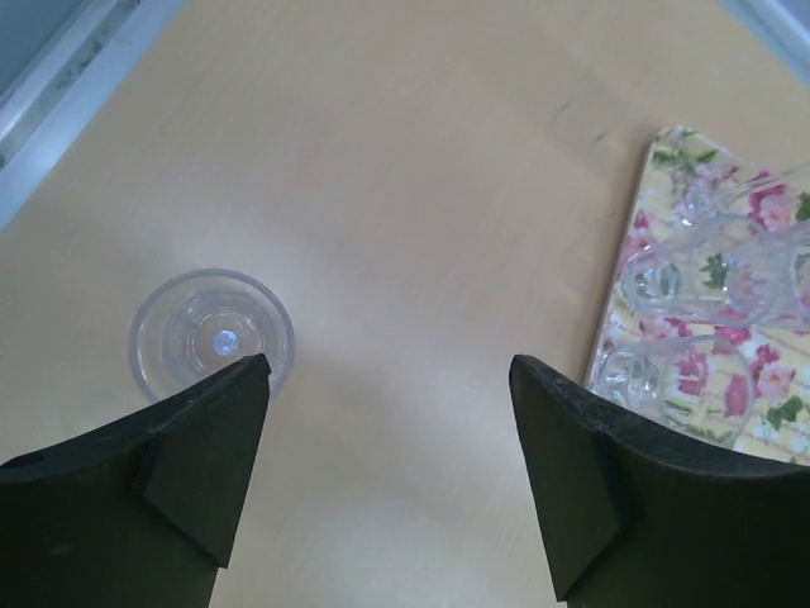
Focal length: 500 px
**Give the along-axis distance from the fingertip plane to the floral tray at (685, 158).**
about 226 mm

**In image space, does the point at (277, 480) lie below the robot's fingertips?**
yes

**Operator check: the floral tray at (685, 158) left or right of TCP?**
right

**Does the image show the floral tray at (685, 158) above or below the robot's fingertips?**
above

